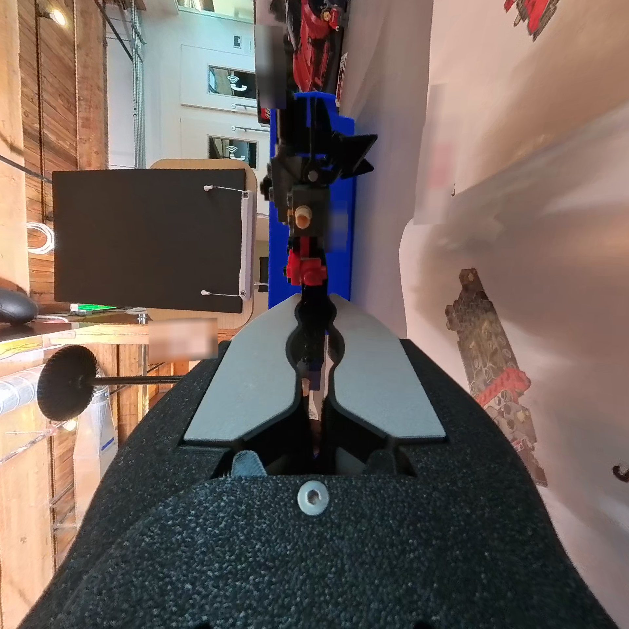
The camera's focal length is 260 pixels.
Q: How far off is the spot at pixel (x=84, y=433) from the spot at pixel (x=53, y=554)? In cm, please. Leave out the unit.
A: 134
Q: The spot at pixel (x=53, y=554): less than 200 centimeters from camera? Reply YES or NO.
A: NO
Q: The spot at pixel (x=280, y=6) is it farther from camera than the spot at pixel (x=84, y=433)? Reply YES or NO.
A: NO
